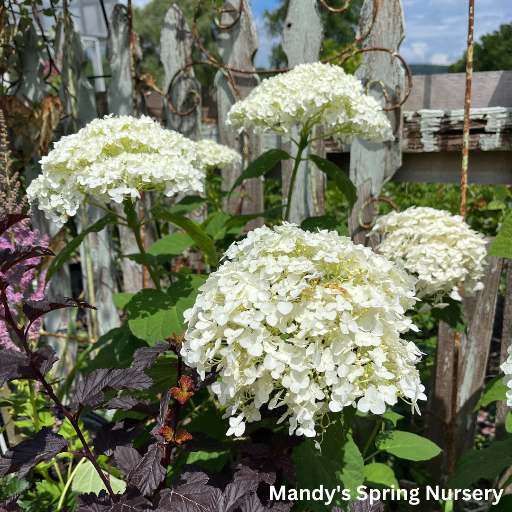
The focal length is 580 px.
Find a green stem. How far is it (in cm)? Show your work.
Position in the image: (294, 172)
Edges: (285, 220), (306, 132)
Apparent size = √((306 − 285)² + (220 − 132)²) = 90 px
Actual size ≈ 12.6 cm
Distance = focal length × actual size / apparent size = 580 × 12.6 / 90 = 81.2 cm
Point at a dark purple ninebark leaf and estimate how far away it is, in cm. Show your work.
Position in the image: (108, 383)
Edges: (75, 394), (146, 375)
Apparent size = √((146 − 75)² + (394 − 375)²) = 73 px
Actual size ≈ 7.4 cm
Distance = focal length × actual size / apparent size = 580 × 7.4 / 73 = 58.8 cm
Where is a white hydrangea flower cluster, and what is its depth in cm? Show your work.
Position in the image: (304, 328)
Edges: (185, 318), (415, 345)
Apparent size = √((415 − 185)² + (345 − 318)²) = 232 px
Actual size ≈ 21.5 cm
Distance = focal length × actual size / apparent size = 580 × 21.5 / 232 = 53.8 cm
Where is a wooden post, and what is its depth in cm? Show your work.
Position in the image: (466, 373)
Edges: (435, 479), (493, 256)
Apparent size = √((493 − 435)² + (479 − 256)²) = 230 px
Actual size ≈ 37.9 cm
Distance = focal length × actual size / apparent size = 580 × 37.9 / 230 = 95.6 cm
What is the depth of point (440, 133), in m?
0.914
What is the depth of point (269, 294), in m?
0.535
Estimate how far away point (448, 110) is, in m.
0.904
